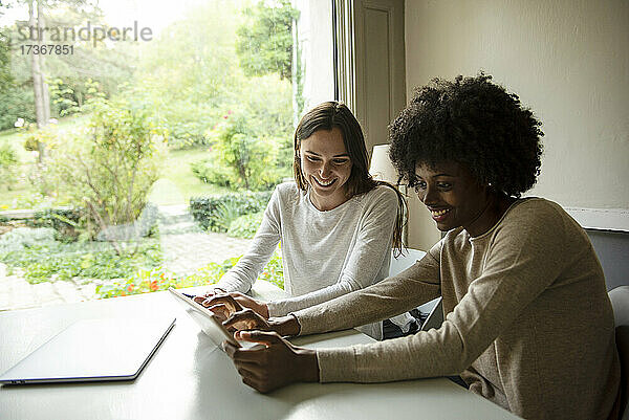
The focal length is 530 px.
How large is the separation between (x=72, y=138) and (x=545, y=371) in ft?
8.44

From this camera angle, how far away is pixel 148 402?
951 millimetres

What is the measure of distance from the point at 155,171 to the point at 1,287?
99 cm

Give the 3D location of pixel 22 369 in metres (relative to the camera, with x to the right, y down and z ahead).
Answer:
(-0.61, 0.33, 1.10)

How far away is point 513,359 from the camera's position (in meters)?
1.07

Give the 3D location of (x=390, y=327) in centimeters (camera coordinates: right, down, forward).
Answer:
(31, 47, 213)

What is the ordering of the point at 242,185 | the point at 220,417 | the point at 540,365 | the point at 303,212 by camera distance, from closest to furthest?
1. the point at 220,417
2. the point at 540,365
3. the point at 303,212
4. the point at 242,185

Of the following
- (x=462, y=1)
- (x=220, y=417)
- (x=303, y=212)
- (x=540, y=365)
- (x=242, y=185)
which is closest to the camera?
(x=220, y=417)

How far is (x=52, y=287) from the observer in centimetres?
286

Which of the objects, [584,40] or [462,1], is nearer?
[584,40]

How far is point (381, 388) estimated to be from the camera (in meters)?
0.96

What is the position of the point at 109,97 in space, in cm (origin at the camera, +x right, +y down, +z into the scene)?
(-112, -61, 288)

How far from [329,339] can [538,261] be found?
1.64 ft

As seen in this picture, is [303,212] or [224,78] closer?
[303,212]

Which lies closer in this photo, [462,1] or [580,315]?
[580,315]

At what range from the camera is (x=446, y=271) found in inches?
51.7

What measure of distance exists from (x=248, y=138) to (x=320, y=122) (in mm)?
1569

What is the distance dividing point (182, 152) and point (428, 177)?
221 cm

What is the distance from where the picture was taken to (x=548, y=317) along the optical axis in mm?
1050

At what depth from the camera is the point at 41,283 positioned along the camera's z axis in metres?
2.82

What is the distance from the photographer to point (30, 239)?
108 inches

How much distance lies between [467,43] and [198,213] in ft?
5.84

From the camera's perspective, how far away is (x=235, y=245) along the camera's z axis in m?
3.30
